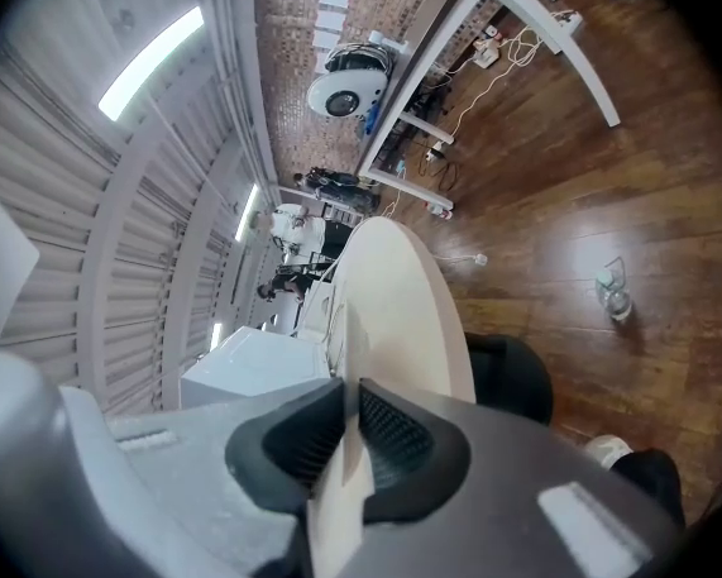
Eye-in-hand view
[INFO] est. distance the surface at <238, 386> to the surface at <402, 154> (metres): 3.11
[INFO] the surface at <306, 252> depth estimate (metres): 1.88
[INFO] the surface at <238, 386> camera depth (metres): 0.23
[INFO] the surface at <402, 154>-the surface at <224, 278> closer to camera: surface at <402, 154>
